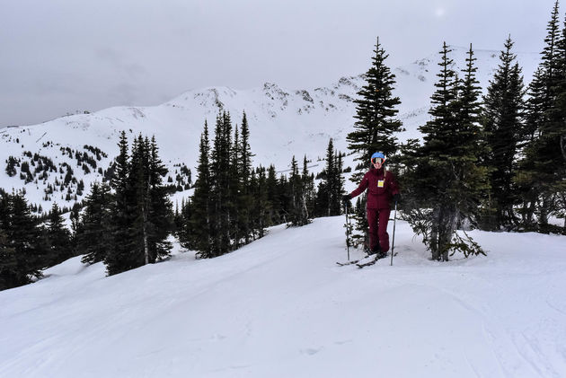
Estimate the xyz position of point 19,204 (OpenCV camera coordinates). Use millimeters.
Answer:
(-34548, 2001, 36781)

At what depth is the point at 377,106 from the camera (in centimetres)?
1248

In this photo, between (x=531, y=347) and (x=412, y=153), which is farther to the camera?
(x=412, y=153)

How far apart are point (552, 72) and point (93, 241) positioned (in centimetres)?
5853

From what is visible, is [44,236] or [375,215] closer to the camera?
[375,215]

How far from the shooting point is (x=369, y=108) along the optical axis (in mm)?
12609

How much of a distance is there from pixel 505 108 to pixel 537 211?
9176 mm

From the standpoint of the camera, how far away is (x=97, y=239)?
42.8m

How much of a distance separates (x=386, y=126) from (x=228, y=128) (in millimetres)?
23894

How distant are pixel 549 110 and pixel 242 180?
29648 mm

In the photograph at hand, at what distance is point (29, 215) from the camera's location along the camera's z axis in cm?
3772

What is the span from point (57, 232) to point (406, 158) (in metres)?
67.0

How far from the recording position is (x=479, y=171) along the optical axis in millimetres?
7836

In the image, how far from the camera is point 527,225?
15133 millimetres

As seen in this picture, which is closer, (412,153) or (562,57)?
(412,153)

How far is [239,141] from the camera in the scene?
3581 centimetres

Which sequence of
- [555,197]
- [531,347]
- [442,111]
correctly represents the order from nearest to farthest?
[531,347]
[442,111]
[555,197]

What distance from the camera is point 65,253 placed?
6050 cm

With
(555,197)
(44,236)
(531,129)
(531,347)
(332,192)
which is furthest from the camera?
(332,192)

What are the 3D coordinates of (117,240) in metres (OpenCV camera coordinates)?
(-17.95, 5.55, 30.41)

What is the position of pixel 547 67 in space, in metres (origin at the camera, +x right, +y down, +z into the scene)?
(18.94, -8.68, 20.09)

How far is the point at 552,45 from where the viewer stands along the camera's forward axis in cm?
1983

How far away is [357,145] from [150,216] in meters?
26.2
